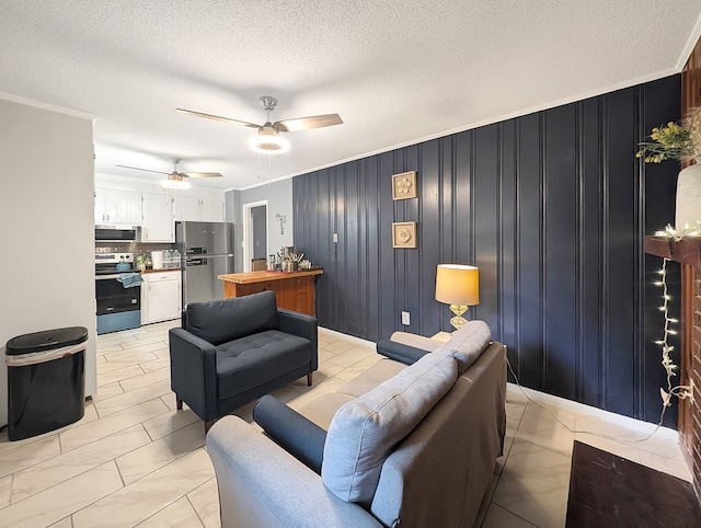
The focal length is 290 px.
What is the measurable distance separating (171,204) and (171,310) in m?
1.91

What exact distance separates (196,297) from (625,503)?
18.8 feet

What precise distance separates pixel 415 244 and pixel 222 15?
249cm

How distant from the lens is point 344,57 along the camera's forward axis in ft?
5.93

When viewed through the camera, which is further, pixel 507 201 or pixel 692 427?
pixel 507 201

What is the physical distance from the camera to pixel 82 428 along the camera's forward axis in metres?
2.14

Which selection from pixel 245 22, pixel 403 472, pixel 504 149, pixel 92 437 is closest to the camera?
pixel 403 472

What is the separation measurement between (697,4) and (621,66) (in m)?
0.48

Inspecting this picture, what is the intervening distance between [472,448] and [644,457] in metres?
1.56

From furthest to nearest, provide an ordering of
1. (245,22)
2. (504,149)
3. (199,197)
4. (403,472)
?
1. (199,197)
2. (504,149)
3. (245,22)
4. (403,472)

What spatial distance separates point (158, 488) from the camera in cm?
163

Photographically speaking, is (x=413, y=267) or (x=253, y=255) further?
(x=253, y=255)

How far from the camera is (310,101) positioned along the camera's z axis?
2.34 metres

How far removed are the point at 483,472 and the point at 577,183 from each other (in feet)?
7.20

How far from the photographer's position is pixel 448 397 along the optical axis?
44.4 inches

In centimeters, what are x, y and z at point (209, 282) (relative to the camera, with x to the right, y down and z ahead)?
(-269, 35, 556)

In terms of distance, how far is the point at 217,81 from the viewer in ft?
6.72

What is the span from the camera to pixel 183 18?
1479mm

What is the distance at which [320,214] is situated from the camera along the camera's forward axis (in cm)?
434

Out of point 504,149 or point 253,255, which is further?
point 253,255

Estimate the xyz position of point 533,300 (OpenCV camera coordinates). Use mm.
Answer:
(1589, 318, 2516)

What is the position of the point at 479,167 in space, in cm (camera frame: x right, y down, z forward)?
(123, -92, 277)

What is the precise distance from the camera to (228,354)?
2.32 m
